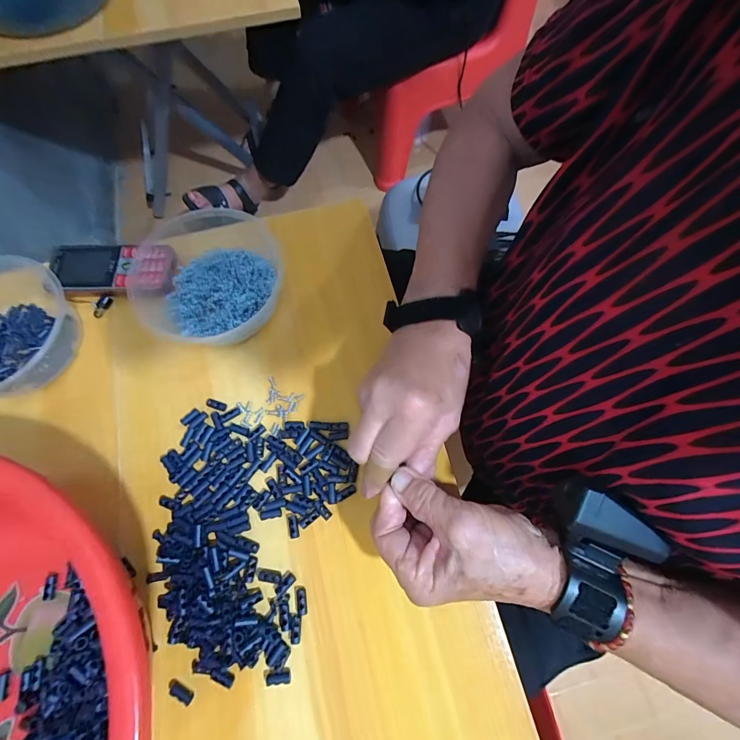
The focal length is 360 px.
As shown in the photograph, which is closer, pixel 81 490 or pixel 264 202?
pixel 81 490

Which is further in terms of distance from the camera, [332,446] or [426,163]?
[426,163]

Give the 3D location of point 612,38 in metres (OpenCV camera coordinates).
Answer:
(0.138, -0.189, 0.206)

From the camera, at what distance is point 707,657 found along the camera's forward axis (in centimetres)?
20.5

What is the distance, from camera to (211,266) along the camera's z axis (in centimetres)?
39.6

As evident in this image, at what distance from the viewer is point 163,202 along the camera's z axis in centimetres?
105.4

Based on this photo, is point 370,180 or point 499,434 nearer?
point 499,434

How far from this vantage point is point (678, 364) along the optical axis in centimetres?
19.8

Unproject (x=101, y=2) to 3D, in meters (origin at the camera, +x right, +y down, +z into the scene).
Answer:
(-0.420, -0.573, 0.564)

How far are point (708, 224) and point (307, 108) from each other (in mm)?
1083

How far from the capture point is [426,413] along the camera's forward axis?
23.8cm

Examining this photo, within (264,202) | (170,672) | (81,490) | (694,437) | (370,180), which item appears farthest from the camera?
(370,180)

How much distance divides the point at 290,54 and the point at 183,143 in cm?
48.4

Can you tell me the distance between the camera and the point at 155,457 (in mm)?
343

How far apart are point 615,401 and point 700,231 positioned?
107 millimetres

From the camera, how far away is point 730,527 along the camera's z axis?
185mm

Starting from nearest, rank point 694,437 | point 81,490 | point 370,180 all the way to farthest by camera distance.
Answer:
point 694,437 → point 81,490 → point 370,180

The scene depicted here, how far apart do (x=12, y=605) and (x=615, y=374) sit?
1.635ft

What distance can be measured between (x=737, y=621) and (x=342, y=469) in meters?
0.276

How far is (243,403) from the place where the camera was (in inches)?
14.09

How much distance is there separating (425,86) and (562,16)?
73.8 centimetres

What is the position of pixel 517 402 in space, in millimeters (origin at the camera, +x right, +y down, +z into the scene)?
(123, 27, 303)

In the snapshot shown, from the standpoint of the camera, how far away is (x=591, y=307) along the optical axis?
0.220 meters
